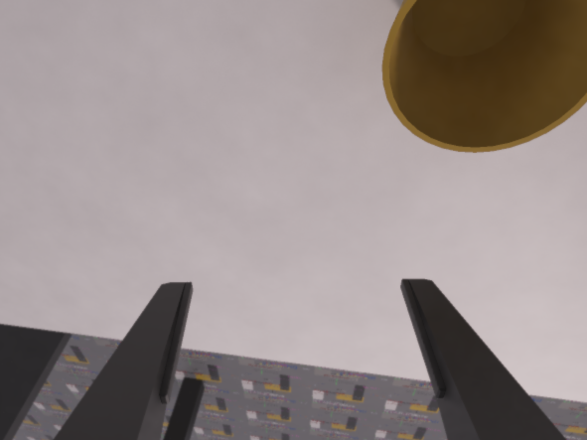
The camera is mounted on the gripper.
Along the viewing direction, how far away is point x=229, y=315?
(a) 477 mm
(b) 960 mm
(a)
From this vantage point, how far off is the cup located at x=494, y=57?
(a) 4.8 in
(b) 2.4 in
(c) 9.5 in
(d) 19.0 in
(c)
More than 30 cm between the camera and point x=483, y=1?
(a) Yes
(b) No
(b)
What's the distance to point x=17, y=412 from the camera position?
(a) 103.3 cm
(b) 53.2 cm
(a)
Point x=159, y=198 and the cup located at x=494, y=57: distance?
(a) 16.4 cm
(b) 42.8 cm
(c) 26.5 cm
(c)
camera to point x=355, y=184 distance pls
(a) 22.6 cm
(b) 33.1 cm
(b)
